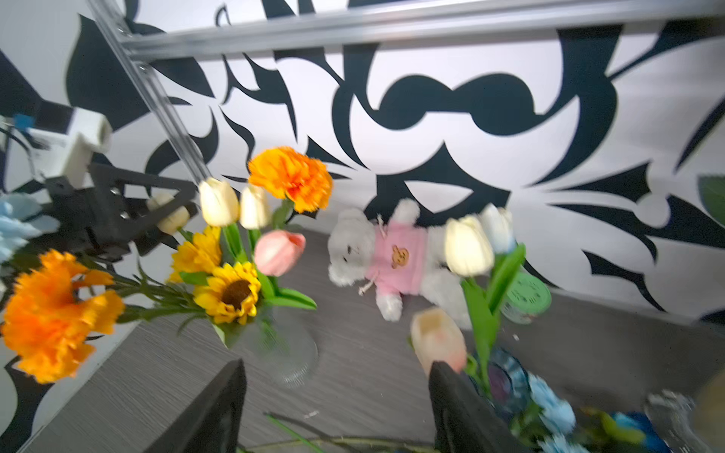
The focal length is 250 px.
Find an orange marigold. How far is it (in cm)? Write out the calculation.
Location: (295, 176)
Opposite edges: (257, 155), (329, 198)
Size in the image = √((329 − 257)² + (198 − 155)²) = 84 px
Real size ≈ 7.2 cm
Depth = focal length × real size / size in the image = 250 × 7.2 / 84 = 21.4 cm
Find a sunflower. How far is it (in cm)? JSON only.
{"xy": [227, 298], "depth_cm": 26.5}
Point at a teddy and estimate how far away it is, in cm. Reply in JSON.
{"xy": [394, 253], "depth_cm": 47.0}
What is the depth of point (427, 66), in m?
0.345
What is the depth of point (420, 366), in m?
0.415
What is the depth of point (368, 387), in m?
0.406
